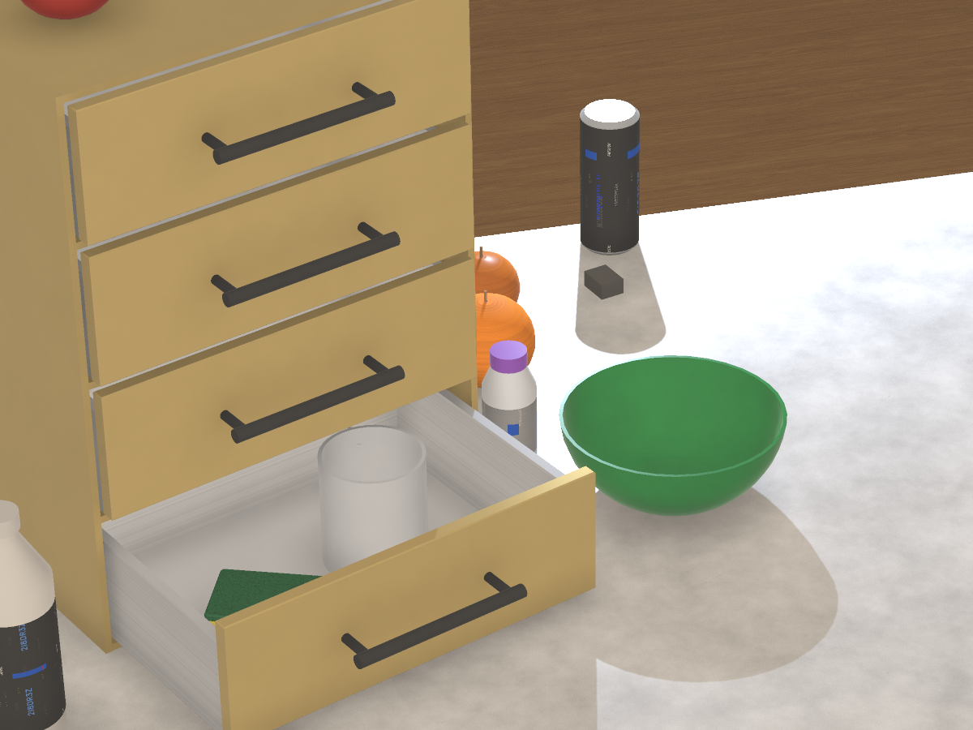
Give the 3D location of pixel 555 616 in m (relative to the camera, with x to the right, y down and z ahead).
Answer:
(0.053, 0.191, 2.641)

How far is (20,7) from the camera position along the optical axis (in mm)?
2490

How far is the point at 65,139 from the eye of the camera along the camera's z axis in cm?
238.6

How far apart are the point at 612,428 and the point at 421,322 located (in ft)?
0.814

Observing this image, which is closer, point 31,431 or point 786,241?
point 31,431

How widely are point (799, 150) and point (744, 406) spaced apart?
2222 mm

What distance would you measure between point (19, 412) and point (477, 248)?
649 millimetres

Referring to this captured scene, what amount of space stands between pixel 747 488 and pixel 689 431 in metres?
0.118

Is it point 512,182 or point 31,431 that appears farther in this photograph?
point 512,182

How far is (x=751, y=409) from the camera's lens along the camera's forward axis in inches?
110.50

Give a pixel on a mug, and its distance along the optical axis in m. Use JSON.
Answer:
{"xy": [370, 492], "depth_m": 2.619}

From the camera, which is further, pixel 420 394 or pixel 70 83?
pixel 420 394

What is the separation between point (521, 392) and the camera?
2773 millimetres

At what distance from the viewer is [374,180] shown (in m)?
2.556

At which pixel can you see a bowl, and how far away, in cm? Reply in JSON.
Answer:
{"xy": [673, 431], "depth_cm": 283.3}

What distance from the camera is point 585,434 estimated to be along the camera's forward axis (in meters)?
2.799

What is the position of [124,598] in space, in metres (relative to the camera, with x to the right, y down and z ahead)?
(-0.269, 0.173, 2.574)

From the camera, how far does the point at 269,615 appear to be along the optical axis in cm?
246.2

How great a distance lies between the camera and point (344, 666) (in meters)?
2.530
